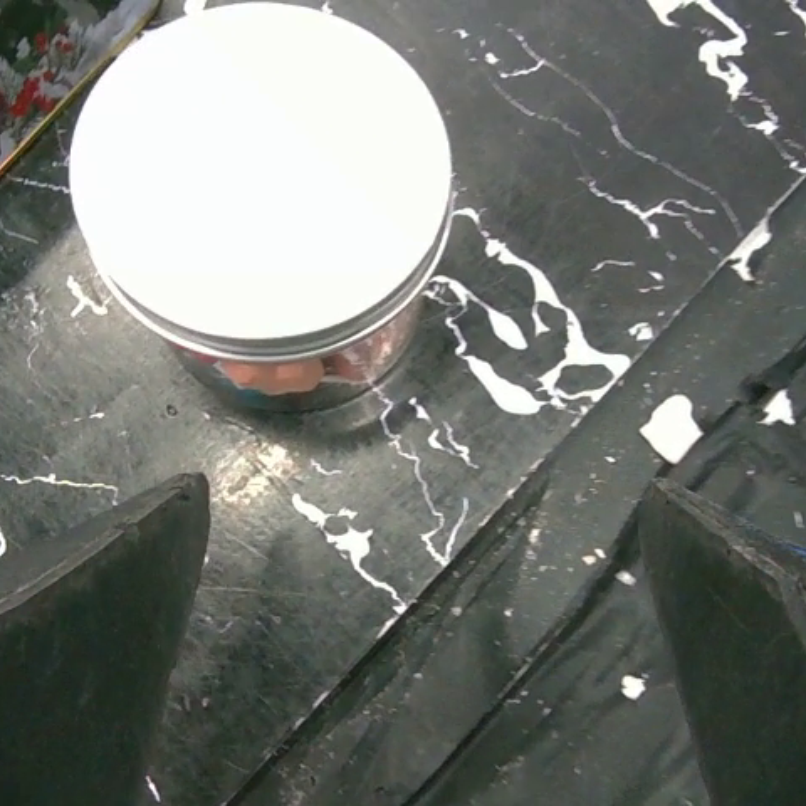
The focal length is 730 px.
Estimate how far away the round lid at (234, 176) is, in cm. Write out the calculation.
Physical span ≈ 8.1 cm
Opposite edges: (75, 208), (445, 134)
Span in pixels = √((445 − 75)² + (208 − 134)²) = 377 px
Depth = focal length × physical span / span in pixels = 730 × 8.1 / 377 = 15.7 cm
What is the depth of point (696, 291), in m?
0.232
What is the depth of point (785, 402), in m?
0.230
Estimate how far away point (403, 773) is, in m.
0.199
